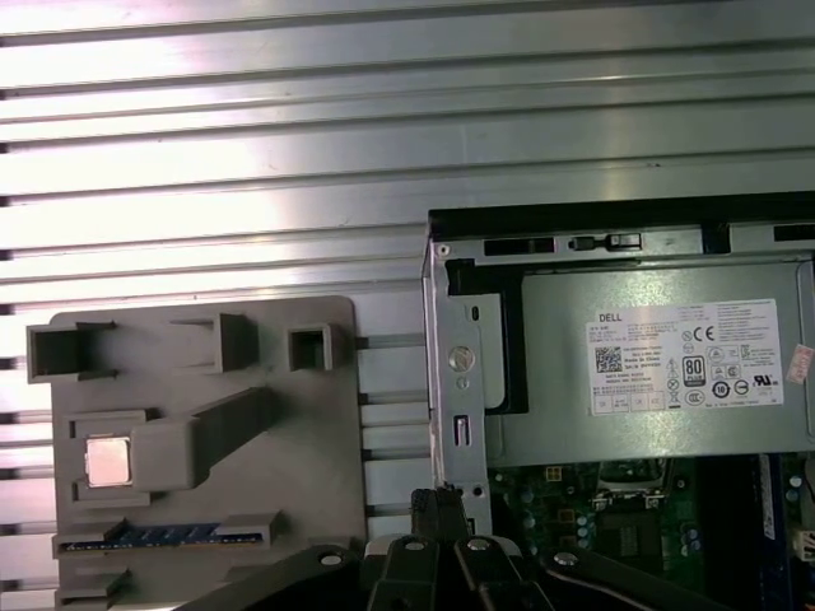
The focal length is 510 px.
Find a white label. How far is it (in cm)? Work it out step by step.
Pixel: (703, 355)
Edges: (589, 362), (779, 351)
Apparent size = √((779 − 589)² + (362 − 351)²) = 190 px
True size ≈ 7.7 cm
Depth = focal length × true size / apparent size = 510 × 7.7 / 190 = 20.7 cm
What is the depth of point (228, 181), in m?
0.367
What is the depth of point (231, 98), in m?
0.369
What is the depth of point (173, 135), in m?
0.369
